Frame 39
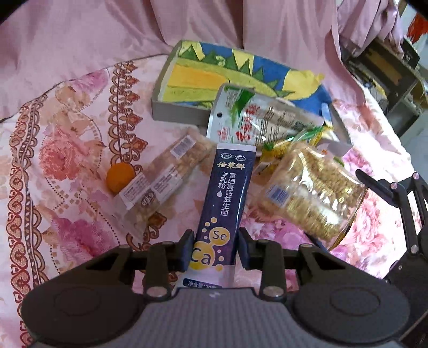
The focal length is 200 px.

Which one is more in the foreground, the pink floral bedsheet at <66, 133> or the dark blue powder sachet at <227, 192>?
The dark blue powder sachet.

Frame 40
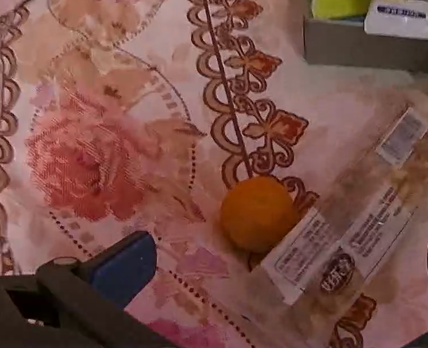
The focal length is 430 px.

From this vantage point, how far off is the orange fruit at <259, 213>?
18.8 cm.

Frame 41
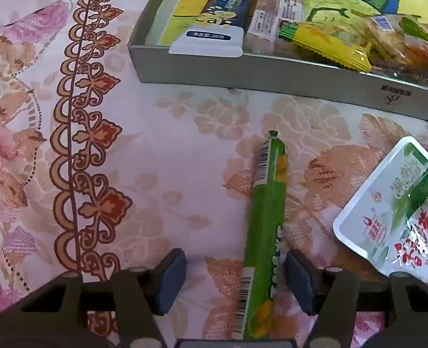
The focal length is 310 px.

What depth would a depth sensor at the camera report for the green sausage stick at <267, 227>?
15.3 cm.

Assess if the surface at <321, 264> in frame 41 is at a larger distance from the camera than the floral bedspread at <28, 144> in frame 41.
Nope.

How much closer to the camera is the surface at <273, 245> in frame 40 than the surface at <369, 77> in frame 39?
33.5 cm.

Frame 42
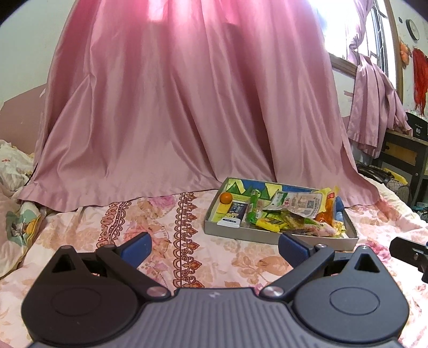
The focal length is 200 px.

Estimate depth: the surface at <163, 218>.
45.9 cm.

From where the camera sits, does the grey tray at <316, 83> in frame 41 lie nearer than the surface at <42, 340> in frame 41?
Nope.

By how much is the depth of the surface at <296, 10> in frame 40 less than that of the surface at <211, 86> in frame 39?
6.4 cm.

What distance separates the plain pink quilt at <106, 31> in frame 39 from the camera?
30.5 cm.

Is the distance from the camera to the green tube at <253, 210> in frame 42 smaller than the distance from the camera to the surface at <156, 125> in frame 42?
Yep.

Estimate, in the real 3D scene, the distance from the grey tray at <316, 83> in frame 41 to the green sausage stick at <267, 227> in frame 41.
10.5 cm.

